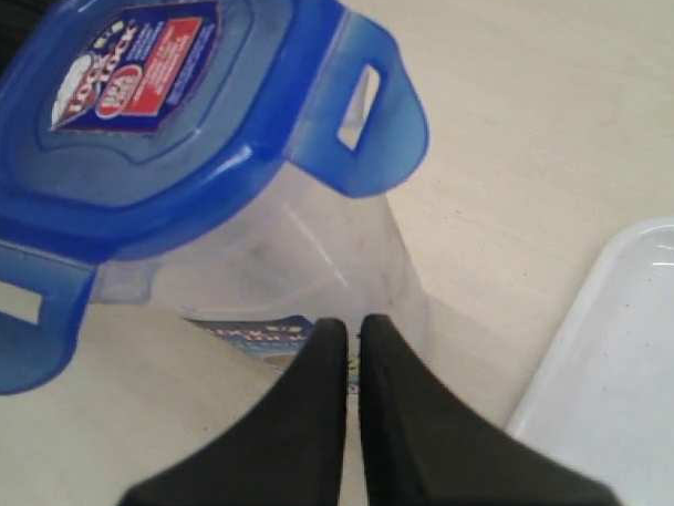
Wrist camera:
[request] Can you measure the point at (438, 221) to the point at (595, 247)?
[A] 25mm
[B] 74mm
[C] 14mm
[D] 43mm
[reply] [B] 74mm
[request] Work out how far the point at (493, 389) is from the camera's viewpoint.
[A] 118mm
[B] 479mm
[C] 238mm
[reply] [C] 238mm
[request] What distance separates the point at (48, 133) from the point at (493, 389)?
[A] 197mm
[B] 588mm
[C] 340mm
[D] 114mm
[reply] [A] 197mm
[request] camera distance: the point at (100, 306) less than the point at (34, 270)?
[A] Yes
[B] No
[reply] [B] No
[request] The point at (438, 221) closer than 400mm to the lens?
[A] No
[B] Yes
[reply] [B] Yes
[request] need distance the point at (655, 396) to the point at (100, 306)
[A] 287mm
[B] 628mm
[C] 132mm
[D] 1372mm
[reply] [A] 287mm
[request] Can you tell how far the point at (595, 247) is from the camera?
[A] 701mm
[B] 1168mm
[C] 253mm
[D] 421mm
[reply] [C] 253mm
